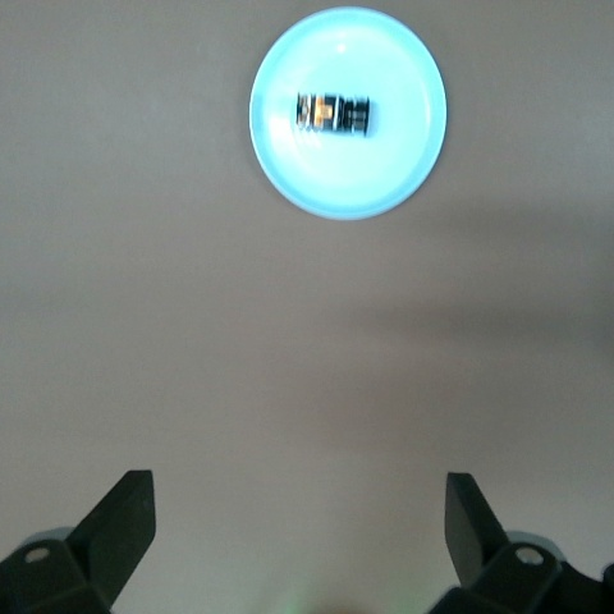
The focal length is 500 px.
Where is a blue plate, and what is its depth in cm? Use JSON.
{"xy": [351, 51], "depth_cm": 45.7}
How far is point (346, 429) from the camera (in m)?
0.576
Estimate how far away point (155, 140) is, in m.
0.495
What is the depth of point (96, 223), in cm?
52.1
